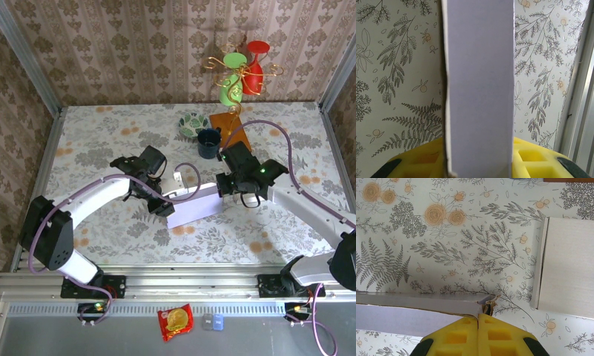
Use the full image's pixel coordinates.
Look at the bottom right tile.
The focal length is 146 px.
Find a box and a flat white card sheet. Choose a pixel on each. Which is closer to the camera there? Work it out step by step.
Box: pixel (411, 313), depth ≈ 9.5 cm
Flat white card sheet: pixel (567, 267), depth ≈ 19.2 cm
Comparison: 9.5 < 19.2
Answer: box
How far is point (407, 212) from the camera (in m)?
0.271
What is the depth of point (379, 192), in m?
0.284
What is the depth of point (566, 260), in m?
0.193
